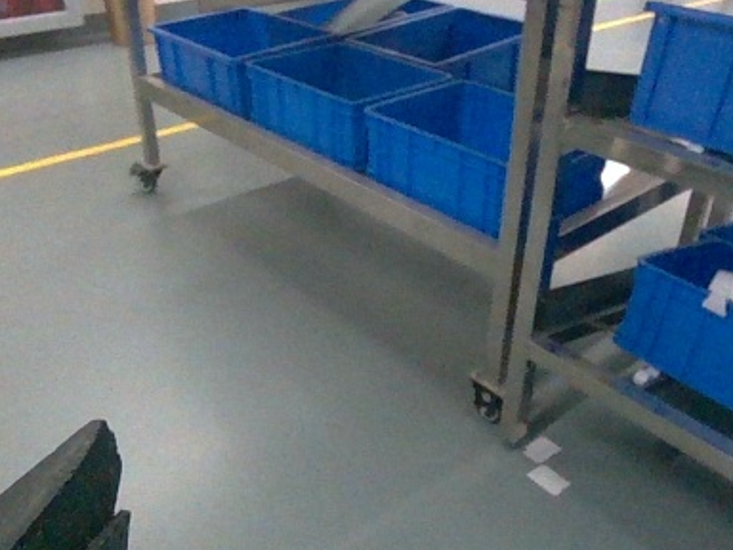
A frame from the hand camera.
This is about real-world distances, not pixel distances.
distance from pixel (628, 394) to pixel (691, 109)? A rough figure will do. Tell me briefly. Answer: approx 0.5 m
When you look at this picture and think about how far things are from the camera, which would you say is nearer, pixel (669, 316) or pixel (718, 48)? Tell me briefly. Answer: Going with pixel (718, 48).
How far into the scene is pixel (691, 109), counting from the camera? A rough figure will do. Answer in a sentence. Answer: That's 1.1 m.
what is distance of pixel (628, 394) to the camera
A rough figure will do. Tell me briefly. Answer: About 1.3 m from the camera.
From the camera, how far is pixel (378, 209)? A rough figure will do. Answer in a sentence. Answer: The depth is 1.6 m.
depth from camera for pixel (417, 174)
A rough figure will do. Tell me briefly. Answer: Estimated at 1.6 m.
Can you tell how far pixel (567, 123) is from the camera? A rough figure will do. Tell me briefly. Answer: 1.2 m.
